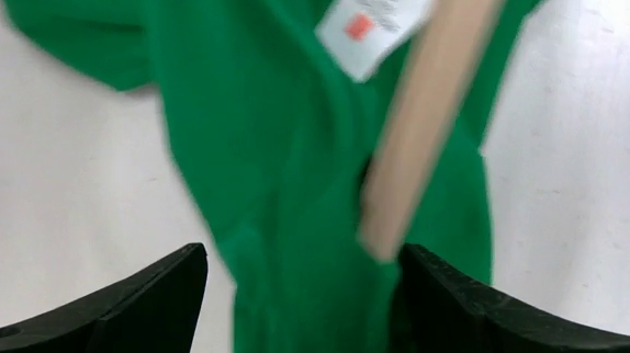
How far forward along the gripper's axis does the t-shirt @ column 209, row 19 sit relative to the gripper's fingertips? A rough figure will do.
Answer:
Around 97 mm forward.
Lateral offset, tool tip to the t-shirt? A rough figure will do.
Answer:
I'd say 41 mm left.
